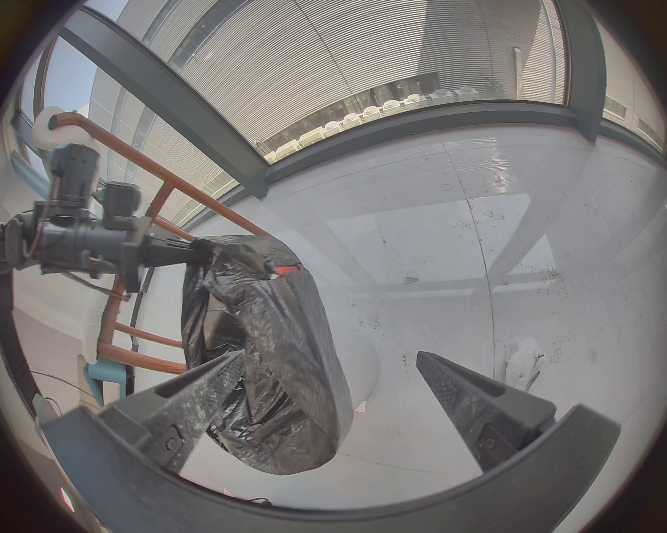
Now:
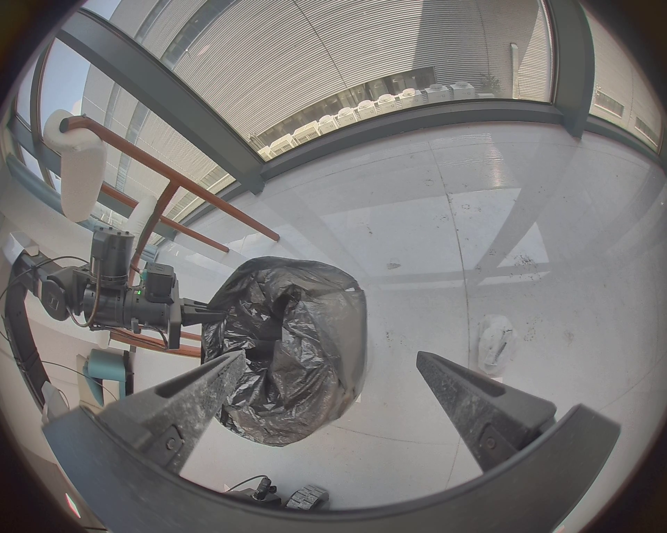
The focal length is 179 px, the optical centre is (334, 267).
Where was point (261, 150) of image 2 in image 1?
[267, 155]
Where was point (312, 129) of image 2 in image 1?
[317, 135]
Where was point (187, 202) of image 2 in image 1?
[191, 207]
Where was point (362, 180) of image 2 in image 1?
[374, 184]
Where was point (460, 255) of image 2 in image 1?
[484, 268]
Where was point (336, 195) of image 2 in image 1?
[345, 200]
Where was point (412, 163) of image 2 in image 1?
[427, 166]
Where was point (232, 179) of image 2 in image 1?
[236, 183]
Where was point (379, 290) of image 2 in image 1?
[394, 307]
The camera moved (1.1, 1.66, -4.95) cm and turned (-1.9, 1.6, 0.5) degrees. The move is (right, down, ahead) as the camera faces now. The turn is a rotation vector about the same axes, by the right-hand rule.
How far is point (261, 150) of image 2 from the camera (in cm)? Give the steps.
In image 1: (267, 155)
Lens distortion: too large to triangulate
Estimated depth ~ 77.1 cm
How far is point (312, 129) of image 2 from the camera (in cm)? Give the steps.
In image 1: (317, 135)
Lens distortion: too large to triangulate
Estimated depth ~ 66.9 cm
